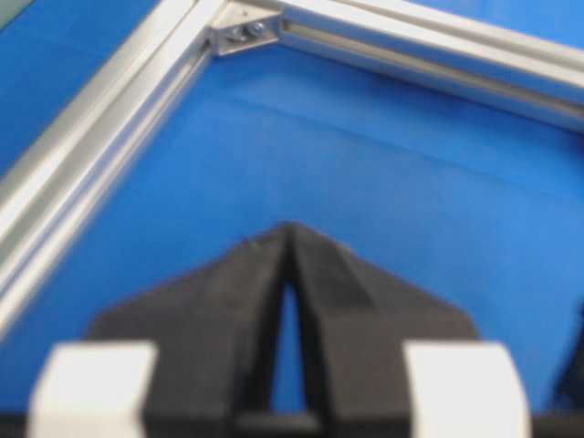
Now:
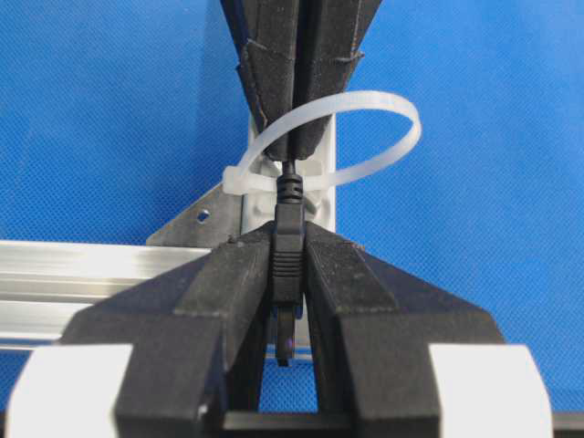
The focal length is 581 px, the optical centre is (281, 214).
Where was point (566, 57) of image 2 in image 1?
out of view
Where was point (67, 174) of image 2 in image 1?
out of view
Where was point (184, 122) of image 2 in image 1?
out of view
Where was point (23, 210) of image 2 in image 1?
out of view
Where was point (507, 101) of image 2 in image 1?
out of view
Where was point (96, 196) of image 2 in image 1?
out of view
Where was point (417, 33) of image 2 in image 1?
out of view
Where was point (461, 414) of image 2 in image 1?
on the gripper
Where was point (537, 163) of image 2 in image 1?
out of view
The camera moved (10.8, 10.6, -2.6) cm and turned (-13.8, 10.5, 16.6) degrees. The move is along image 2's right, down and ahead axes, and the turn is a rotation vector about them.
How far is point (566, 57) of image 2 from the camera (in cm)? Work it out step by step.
Same point in image 1: out of view, so can't triangulate
Depth ~ 24.2 cm
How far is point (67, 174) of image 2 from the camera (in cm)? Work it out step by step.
Same point in image 1: out of view, so can't triangulate
Depth ~ 20.7 cm
